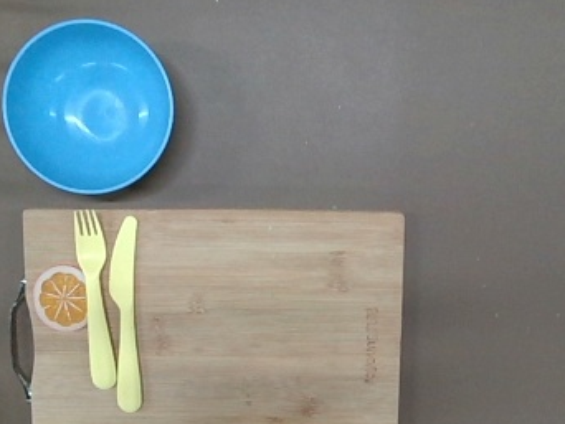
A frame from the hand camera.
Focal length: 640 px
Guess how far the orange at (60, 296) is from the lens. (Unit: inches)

The camera is 21.8 inches from the orange at (60, 296).

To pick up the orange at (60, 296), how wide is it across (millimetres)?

Somewhere near 45 millimetres.

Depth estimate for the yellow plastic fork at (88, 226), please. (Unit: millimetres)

Looks like 546 millimetres.

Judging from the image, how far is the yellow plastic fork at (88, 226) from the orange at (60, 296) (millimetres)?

They're about 66 millimetres apart.

